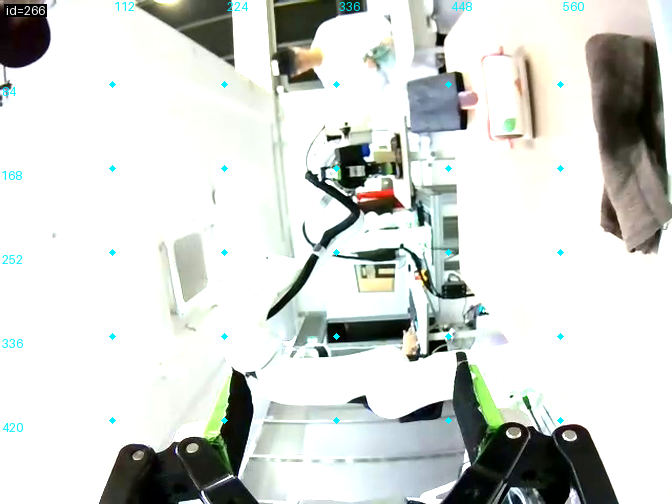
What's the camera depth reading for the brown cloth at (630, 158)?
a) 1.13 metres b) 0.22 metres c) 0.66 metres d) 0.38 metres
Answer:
b
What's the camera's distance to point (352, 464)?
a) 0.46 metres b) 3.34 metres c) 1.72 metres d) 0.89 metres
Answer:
b
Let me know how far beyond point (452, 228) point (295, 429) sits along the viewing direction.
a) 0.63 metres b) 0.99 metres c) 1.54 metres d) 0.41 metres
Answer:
c
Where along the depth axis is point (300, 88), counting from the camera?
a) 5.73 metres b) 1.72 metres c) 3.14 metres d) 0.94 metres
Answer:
a
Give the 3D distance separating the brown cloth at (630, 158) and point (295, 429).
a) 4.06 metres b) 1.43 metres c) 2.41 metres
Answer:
a
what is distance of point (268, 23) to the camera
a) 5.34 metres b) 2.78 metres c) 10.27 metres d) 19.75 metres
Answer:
a
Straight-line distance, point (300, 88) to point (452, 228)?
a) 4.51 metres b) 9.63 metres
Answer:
a
